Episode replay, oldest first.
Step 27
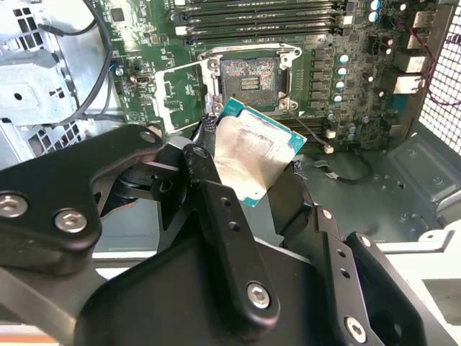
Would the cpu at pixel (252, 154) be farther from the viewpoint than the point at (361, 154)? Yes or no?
No.
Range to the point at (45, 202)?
61 mm.
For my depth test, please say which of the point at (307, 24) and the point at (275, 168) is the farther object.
The point at (307, 24).
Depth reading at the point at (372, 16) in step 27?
252 mm.
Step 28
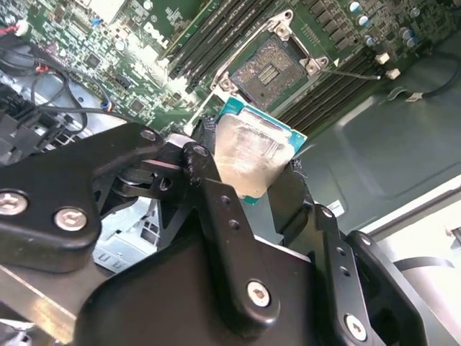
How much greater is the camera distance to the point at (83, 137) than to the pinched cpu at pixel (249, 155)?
193 mm.
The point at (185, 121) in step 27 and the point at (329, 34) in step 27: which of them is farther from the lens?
The point at (185, 121) in step 27.
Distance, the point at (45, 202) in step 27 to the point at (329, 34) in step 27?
283 mm.
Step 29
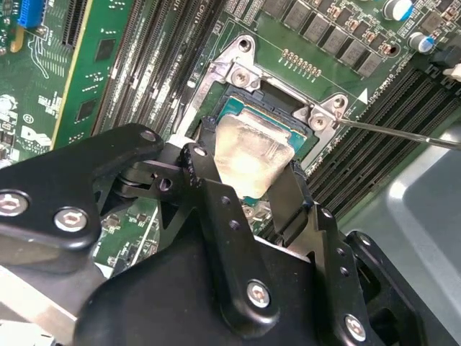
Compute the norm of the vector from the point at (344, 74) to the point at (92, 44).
112 mm.
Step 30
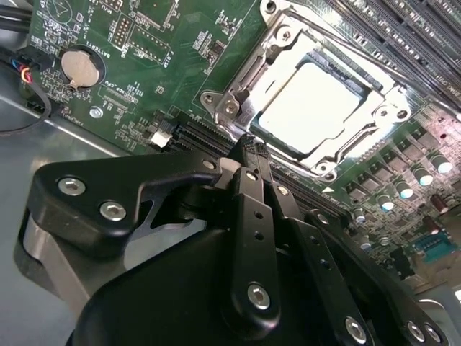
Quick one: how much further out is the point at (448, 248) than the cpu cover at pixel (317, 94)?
60 mm.
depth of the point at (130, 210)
74 mm.
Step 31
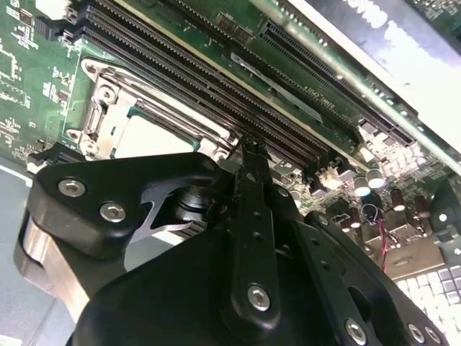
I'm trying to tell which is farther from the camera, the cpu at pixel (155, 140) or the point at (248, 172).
The cpu at pixel (155, 140).
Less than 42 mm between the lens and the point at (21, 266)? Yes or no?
No.
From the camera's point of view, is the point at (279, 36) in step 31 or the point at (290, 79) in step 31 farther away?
The point at (290, 79) in step 31.
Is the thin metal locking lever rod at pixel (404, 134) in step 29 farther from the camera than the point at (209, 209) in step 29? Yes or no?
Yes.
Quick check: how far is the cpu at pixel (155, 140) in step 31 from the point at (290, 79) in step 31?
80 mm.
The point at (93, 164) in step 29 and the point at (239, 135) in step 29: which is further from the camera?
The point at (239, 135) in step 29.
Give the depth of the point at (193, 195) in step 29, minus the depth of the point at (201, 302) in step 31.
30 mm.
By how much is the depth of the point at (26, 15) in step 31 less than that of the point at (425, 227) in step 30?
85 mm.
